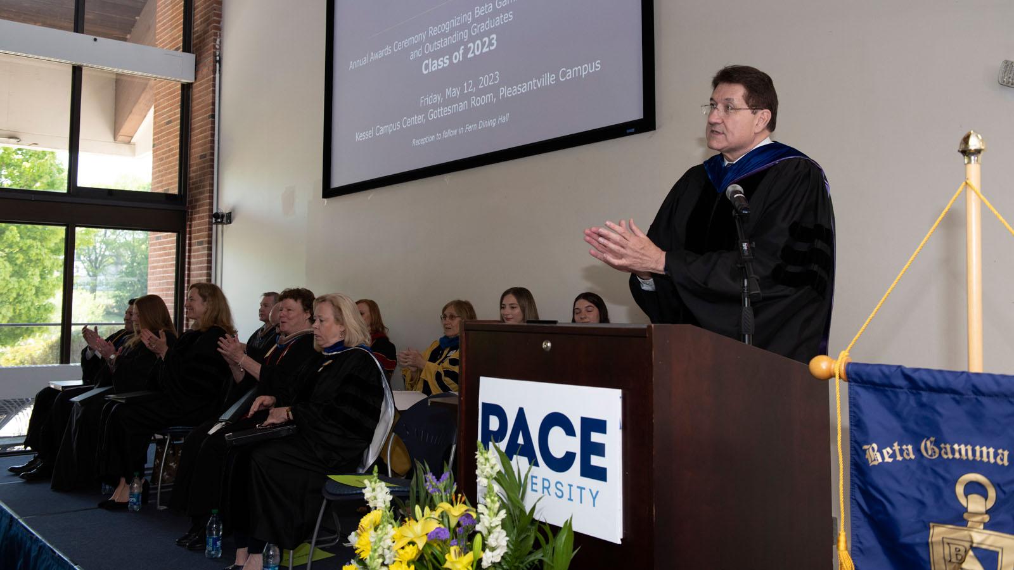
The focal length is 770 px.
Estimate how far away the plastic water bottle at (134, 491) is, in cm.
484.0
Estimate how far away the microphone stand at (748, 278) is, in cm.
172.9
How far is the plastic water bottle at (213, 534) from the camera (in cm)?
386.3
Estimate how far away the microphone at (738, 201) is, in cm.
171.7
